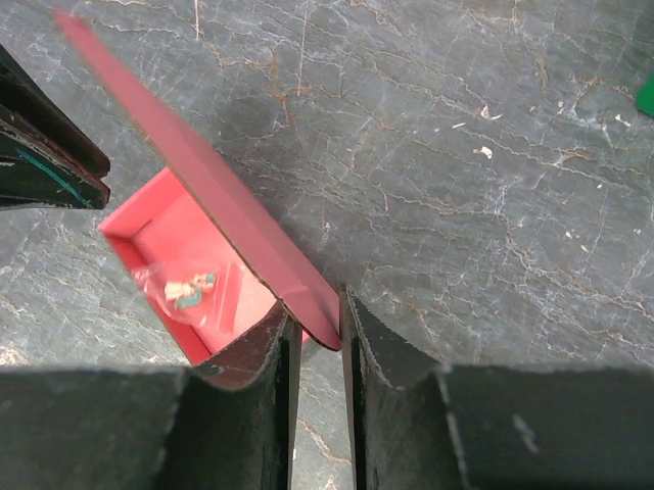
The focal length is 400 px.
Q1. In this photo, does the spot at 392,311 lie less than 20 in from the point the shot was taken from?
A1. Yes

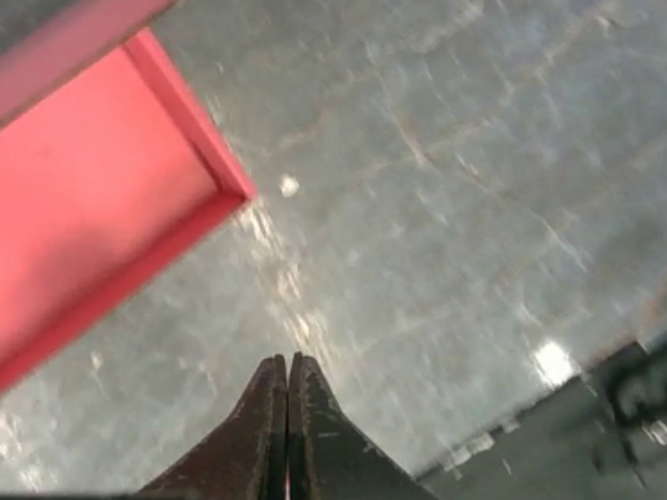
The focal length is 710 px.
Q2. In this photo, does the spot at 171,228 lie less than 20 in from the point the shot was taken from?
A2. Yes

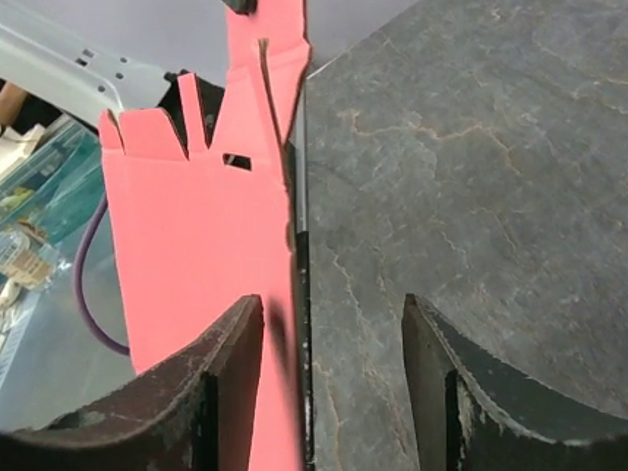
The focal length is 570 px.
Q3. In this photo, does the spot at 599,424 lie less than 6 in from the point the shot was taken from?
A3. Yes

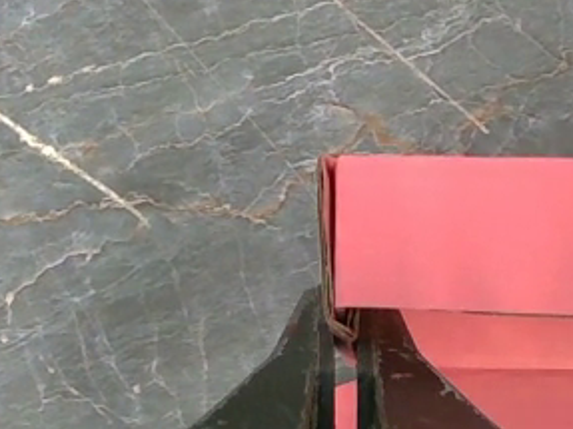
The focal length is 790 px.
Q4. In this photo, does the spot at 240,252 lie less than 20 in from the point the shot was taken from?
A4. Yes

